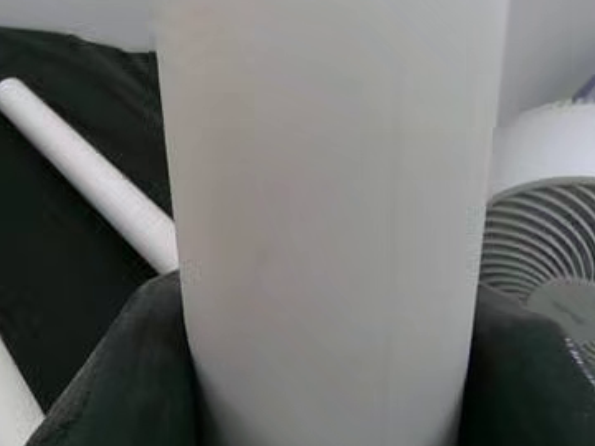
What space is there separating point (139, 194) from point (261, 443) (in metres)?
0.433

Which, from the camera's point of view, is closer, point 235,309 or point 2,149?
point 235,309

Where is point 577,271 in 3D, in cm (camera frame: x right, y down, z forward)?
(25.6, 4.5, 62.5)

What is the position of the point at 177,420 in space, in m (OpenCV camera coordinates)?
(-0.012, 0.019, 0.064)

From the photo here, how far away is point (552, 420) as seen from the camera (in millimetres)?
61

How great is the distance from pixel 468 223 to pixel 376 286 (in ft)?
0.037

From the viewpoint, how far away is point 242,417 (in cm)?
6.8

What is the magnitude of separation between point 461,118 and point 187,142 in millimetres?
26

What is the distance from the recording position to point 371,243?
0.061m

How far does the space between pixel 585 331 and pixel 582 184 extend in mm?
160

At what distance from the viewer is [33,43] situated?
0.612 meters

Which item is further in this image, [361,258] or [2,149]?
[2,149]

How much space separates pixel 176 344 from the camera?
0.070 metres

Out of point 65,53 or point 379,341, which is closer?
point 379,341

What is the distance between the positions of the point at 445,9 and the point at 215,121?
0.073 feet

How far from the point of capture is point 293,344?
0.209 ft

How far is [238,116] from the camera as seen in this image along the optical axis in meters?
0.060

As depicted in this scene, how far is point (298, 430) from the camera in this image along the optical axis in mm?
67

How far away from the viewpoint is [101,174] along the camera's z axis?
19.22 inches

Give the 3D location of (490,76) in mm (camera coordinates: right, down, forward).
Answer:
(18, -14, 65)
